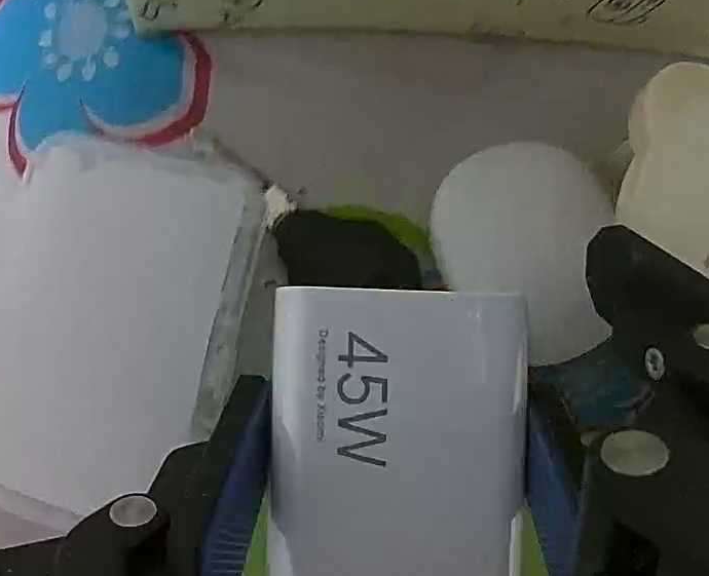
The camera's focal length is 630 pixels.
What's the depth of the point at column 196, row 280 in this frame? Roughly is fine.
0.13 meters
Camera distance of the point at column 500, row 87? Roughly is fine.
0.17 meters
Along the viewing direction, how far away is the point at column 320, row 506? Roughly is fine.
0.10 meters
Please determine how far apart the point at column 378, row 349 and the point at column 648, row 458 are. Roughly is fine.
0.05 meters
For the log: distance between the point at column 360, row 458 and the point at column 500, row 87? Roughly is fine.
0.11 meters
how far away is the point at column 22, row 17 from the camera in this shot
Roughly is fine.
0.16 meters
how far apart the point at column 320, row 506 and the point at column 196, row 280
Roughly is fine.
0.05 meters
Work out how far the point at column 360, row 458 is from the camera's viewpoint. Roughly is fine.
0.10 meters
